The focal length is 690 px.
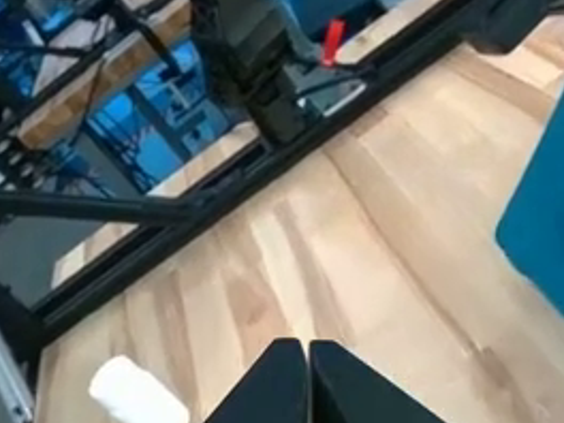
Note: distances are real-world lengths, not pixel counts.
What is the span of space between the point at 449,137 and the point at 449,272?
0.157 metres

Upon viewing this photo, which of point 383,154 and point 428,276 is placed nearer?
point 428,276

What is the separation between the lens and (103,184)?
1832mm

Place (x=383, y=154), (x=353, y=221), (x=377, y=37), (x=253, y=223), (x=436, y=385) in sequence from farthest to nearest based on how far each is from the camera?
(x=377, y=37), (x=253, y=223), (x=383, y=154), (x=353, y=221), (x=436, y=385)

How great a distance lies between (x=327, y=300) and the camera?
0.527m

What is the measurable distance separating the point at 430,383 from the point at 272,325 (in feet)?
0.531

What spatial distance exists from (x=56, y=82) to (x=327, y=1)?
3.284 feet

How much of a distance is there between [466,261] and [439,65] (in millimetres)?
290

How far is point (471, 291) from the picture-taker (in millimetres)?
448

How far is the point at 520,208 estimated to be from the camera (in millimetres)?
383

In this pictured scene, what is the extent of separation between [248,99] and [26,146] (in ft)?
3.897

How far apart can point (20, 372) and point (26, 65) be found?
1.658 meters

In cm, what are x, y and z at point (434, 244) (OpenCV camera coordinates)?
(10.9, 2.4, 50.3)

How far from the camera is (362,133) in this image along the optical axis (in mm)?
687

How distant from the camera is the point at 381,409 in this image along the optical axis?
0.079 metres

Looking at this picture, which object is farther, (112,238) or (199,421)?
(112,238)

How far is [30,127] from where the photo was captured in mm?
1687

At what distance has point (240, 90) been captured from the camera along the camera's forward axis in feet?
2.205

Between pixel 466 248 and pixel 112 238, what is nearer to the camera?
pixel 466 248

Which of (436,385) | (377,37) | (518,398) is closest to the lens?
(518,398)

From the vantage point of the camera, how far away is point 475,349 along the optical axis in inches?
16.22

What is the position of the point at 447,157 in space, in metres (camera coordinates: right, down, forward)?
(0.134, -0.043, 0.574)

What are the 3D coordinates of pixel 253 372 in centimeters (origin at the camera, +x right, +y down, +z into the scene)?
(-0.4, 2.1, 9.0)
